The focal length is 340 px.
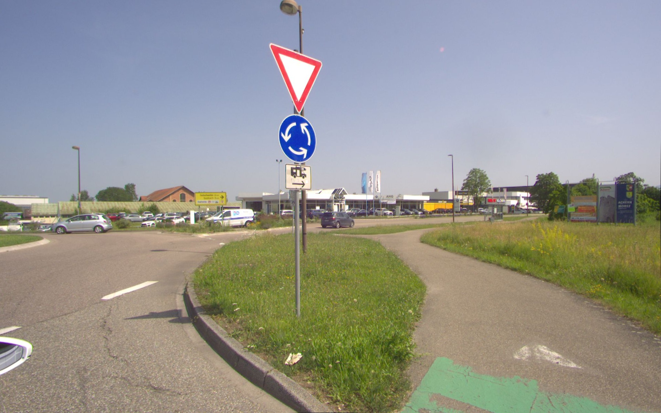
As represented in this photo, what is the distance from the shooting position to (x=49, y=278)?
7438 mm

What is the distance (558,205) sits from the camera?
42.1 meters

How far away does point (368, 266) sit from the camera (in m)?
9.15

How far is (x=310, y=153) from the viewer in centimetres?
444

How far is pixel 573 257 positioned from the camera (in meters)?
9.31

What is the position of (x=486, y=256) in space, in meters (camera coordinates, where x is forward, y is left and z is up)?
(10.83, -4.98, -1.34)

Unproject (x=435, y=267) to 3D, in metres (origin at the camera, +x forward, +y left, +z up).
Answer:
(9.50, -2.95, -1.48)

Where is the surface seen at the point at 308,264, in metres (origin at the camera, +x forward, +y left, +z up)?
(9.00, 0.60, -1.32)

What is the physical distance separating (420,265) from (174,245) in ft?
36.1

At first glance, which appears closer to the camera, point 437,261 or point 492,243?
point 437,261

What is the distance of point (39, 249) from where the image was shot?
1262 cm

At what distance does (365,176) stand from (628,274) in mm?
55416

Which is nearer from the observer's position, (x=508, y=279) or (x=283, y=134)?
(x=283, y=134)

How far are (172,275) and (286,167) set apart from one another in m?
5.47

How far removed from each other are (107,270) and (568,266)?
1134 centimetres

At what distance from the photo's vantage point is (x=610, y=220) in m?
33.2

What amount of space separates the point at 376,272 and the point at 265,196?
234ft

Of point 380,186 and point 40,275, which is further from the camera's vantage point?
point 380,186

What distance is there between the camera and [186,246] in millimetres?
15003

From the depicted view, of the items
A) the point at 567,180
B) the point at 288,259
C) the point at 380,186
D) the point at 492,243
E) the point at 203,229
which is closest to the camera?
the point at 288,259

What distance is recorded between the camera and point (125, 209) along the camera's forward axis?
78.1 m

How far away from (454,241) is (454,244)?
0.37m

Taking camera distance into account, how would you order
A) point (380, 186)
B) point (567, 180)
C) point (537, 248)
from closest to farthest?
point (537, 248), point (567, 180), point (380, 186)
